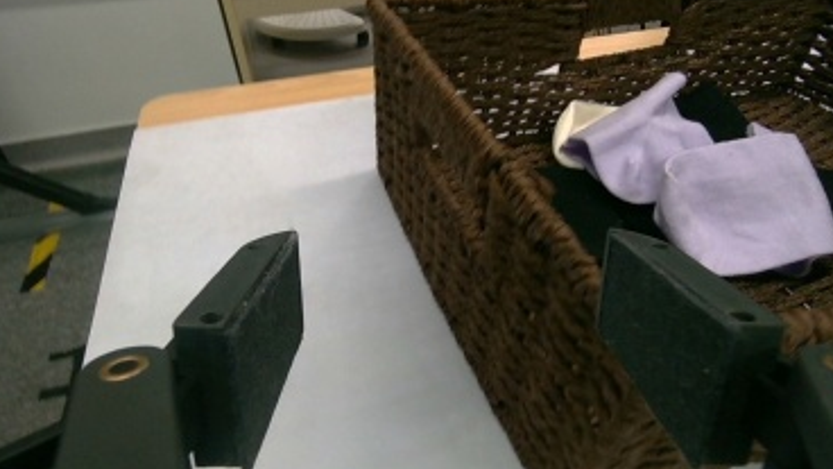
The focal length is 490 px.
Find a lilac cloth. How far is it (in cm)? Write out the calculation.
Location: (741, 211)
Edge pixels: (712, 147), (768, 269)
Apparent size = sqrt((768 - 712)**2 + (269 - 147)**2) = 134 px
Physical size ~ 7.8 cm
Depth = focal length * physical size / apparent size = 490 * 7.8 / 134 = 28.5 cm
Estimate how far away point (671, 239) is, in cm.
28.2
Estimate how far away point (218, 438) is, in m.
0.070
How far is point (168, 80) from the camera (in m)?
1.391
